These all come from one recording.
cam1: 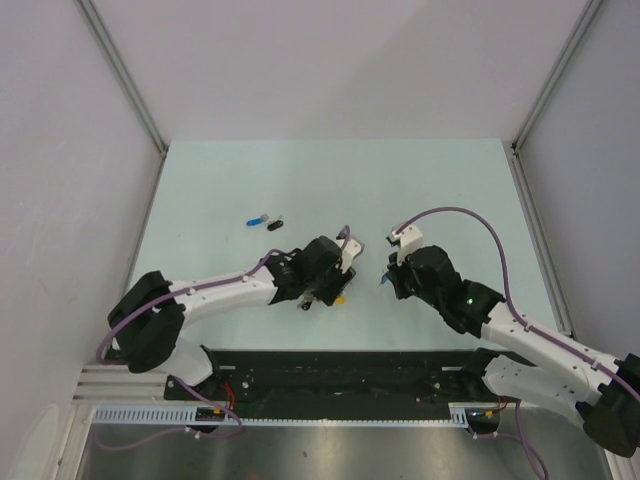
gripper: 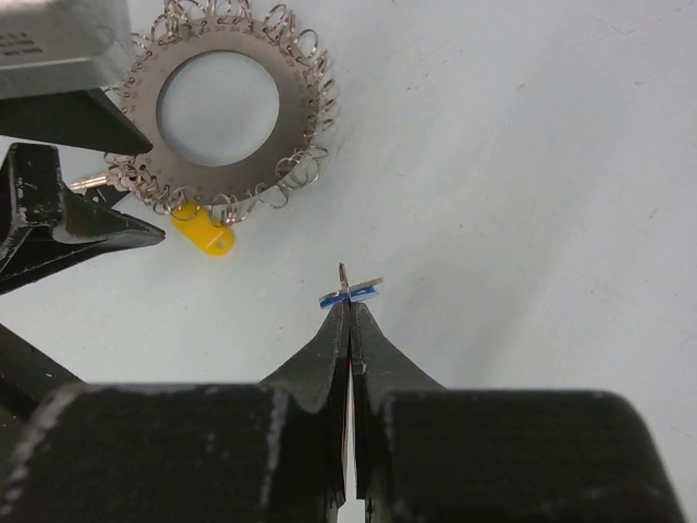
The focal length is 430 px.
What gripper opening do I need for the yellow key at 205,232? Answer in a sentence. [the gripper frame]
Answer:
The span of the yellow key at 205,232 from edge to edge is 0.9 inches.
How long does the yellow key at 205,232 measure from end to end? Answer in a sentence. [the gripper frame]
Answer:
The maximum extent of the yellow key at 205,232 is roughly 1.8 inches.
